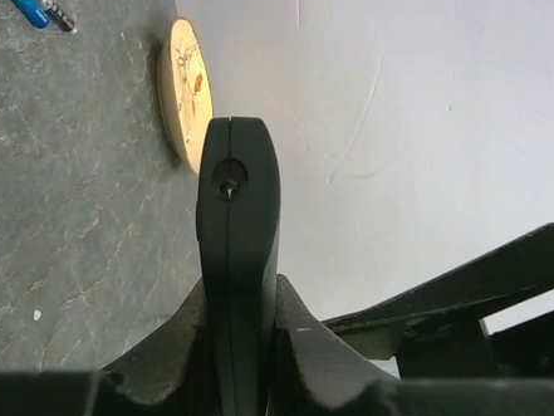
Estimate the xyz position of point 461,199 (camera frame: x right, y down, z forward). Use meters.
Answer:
(0.281, -0.013, 0.766)

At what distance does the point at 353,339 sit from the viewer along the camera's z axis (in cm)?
20.2

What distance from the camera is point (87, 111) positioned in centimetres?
36.8

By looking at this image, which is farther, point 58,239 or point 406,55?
point 406,55

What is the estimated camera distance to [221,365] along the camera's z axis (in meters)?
0.092

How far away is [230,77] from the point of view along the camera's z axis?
2.387 feet

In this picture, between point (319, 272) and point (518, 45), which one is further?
point (319, 272)

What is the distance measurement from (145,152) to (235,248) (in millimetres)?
432

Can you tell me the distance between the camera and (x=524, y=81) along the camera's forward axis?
0.718 m

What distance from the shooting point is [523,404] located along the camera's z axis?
33 millimetres

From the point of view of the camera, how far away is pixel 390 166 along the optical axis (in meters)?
0.757

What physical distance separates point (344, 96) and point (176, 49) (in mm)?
257

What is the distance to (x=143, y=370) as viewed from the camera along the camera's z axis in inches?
3.07

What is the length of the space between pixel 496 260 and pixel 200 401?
6.10 inches

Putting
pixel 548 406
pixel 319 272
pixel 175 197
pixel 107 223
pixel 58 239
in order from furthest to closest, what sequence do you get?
pixel 319 272
pixel 175 197
pixel 107 223
pixel 58 239
pixel 548 406

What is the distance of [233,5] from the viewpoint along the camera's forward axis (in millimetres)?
702

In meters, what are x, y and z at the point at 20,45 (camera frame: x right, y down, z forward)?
(-0.153, -0.097, 0.288)

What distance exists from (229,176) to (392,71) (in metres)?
0.691

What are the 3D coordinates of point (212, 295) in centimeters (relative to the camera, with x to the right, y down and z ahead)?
(-1.0, 1.4, 8.0)

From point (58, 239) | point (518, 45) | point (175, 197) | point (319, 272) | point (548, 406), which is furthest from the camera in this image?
point (319, 272)

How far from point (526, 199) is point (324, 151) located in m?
0.315

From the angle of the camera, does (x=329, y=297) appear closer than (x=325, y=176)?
No

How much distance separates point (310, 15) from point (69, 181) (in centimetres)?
49.0
